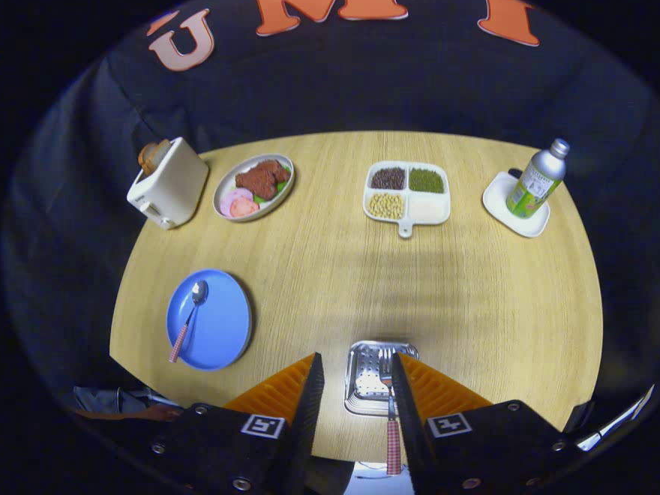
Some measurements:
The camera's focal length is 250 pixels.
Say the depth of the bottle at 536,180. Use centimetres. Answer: 25.1 cm
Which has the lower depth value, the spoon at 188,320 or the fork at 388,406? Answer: the fork
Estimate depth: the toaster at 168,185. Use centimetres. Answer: 44.9 cm
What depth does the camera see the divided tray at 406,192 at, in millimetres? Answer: 409 mm
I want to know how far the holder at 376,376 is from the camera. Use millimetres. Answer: 272 mm
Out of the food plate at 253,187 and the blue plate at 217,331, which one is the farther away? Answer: the food plate
